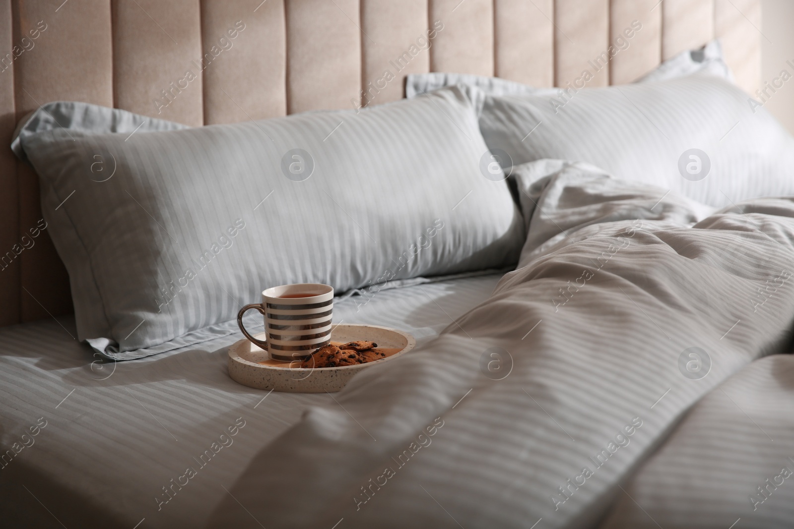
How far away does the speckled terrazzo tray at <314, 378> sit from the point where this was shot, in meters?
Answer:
1.055 meters.
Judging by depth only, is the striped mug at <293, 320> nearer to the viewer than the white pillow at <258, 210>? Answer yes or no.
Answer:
yes
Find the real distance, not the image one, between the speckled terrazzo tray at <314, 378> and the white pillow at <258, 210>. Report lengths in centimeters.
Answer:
About 32.8 centimeters apart.
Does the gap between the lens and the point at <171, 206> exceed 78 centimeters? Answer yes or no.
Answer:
yes
